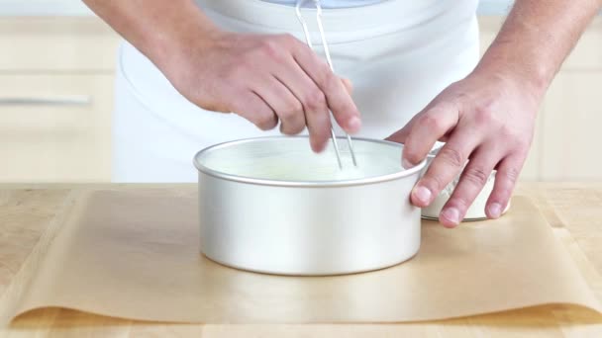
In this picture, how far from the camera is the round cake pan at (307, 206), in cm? 133.5 centimeters
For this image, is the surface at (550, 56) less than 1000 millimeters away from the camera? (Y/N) N
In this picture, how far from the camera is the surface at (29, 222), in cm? 156.0 centimeters
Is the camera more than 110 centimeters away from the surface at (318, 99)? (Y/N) Y
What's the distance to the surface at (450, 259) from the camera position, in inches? 55.7 inches
